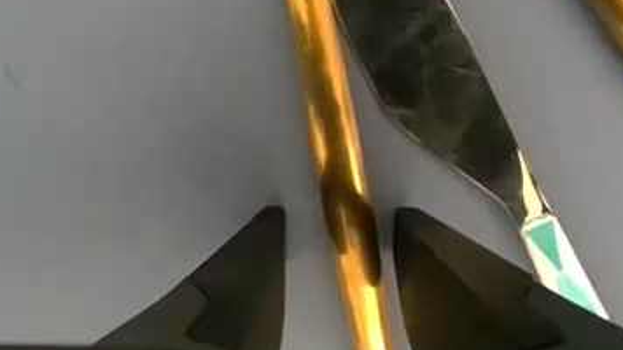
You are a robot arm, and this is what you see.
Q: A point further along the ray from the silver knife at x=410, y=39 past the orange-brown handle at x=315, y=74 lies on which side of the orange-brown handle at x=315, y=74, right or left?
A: left
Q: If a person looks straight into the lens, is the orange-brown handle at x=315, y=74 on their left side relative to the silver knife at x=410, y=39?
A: no
